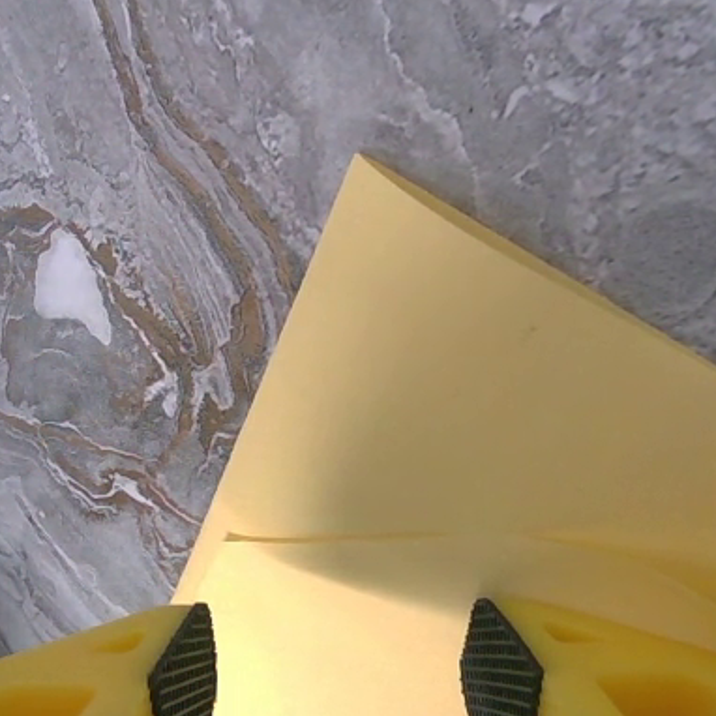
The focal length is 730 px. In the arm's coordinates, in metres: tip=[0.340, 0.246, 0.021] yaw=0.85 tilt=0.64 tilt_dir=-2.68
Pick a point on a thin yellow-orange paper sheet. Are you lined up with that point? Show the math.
Thin yellow-orange paper sheet: pixel (469, 430)
Going straight down, the gripper lands at: (383, 603)
Gap right in the image ≈ 0.012 m
Gap up in the image ≈ 0.028 m
Image right, in the arm's axes = (cos(yaw), sin(yaw)) = (cos(0.85), sin(0.85)) = (0.660, 0.751)
Image up, in the arm's axes = (-sin(yaw), cos(yaw)) = (-0.751, 0.660)
Move = gap right × image right + gap up × image up = 0.012 × (0.660, 0.751) + 0.028 × (-0.751, 0.660) = (-0.013, 0.027) m
Goal = tip + move = (0.340, 0.246) + (-0.013, 0.027) = (0.327, 0.273) m
Distance to move = √((-0.013)² + 0.027²) = 0.030 m
Lined up (within 0.02 m)? 0.030 ≥ 0.02, so no
